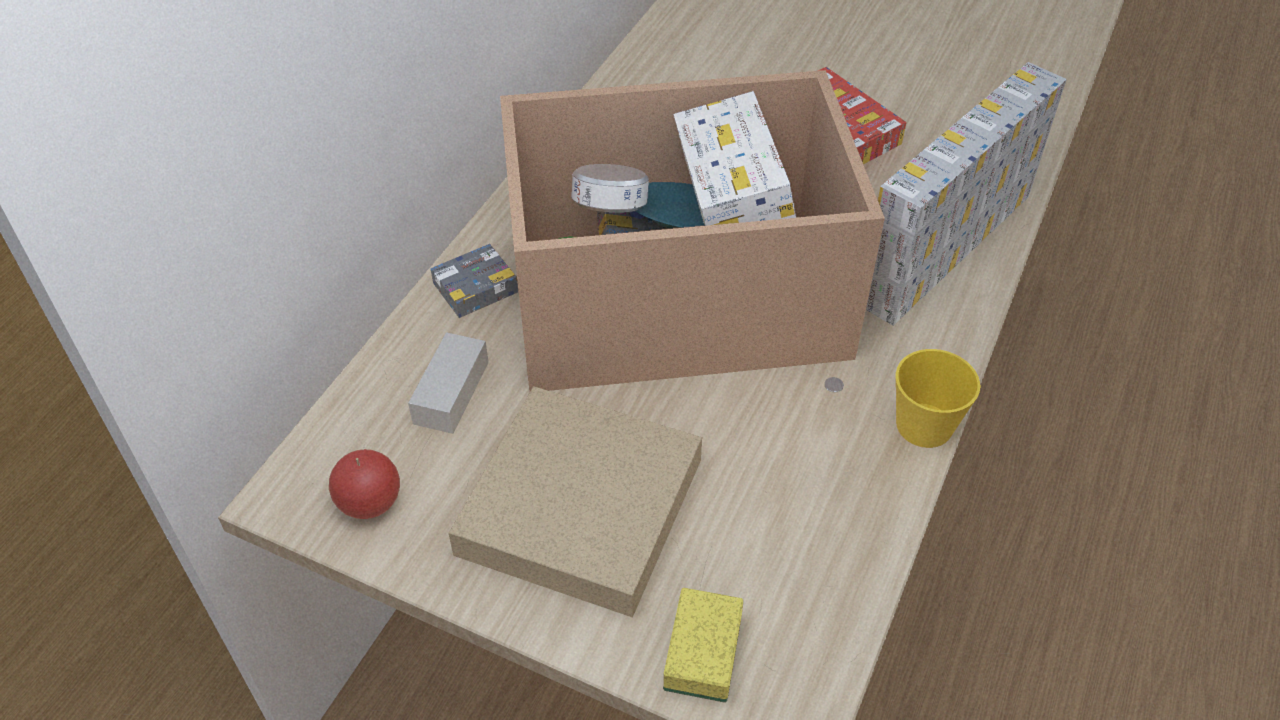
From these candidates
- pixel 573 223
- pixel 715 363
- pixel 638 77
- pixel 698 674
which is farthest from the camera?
pixel 638 77

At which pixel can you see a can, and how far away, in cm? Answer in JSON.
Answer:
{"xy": [609, 188], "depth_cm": 128.7}

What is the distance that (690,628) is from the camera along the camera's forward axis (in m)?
1.115

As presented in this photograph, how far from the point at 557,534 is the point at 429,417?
0.224 metres

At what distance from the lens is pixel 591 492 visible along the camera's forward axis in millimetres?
1206

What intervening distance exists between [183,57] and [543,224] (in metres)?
0.519

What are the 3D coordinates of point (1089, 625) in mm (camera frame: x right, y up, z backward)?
(719, -424, -1897)

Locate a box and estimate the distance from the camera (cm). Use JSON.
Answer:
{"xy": [578, 500], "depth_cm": 120.0}

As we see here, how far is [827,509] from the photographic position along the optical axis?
1.245 m

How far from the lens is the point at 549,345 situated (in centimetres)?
129.5

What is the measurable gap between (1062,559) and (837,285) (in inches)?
37.19

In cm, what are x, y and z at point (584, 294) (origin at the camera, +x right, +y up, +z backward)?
(-5.8, 6.9, -124.3)

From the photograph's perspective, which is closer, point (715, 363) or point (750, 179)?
point (750, 179)

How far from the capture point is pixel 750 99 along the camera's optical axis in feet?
4.433

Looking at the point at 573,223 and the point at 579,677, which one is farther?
the point at 573,223

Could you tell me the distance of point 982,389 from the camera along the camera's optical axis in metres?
2.221

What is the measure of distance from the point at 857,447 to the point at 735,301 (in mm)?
209

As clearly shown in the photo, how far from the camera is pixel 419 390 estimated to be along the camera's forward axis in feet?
4.274

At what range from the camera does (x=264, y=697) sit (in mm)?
1609
